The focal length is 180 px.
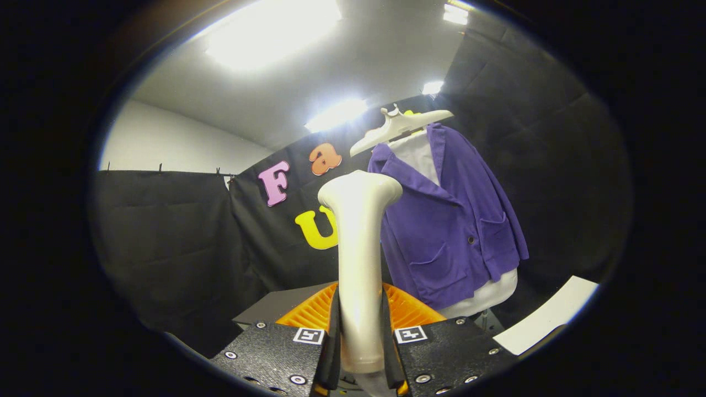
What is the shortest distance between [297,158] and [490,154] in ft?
4.108

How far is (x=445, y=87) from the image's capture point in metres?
0.859

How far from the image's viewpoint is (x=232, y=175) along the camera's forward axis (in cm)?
122.5

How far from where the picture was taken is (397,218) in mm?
489

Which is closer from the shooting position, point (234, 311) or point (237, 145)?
point (234, 311)

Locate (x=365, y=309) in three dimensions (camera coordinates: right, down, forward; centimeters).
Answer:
(0.5, 7.5, 9.6)

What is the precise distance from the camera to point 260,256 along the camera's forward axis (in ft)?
3.572

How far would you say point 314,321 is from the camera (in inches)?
3.13

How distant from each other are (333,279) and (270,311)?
24.16 inches

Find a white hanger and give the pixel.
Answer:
(400, 125)

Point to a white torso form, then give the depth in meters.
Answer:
(488,295), 0.396 meters

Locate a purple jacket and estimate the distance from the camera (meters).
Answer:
[449,231], 0.451 meters

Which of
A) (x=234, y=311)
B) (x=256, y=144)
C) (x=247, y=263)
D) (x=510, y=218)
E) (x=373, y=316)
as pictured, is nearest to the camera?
(x=373, y=316)

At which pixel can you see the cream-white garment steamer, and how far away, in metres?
(359,248), 0.130 metres

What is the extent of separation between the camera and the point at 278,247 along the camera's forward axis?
1.096 meters

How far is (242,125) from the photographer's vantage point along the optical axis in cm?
183.3

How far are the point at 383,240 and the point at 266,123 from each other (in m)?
2.505

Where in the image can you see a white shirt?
(420, 154)

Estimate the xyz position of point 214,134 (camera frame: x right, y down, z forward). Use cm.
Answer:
(-168.4, -95.1, 144.8)

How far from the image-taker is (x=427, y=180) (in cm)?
46.7

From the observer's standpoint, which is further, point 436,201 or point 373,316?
point 436,201

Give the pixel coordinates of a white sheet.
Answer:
[551, 315]

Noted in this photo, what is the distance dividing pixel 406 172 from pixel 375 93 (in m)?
2.575
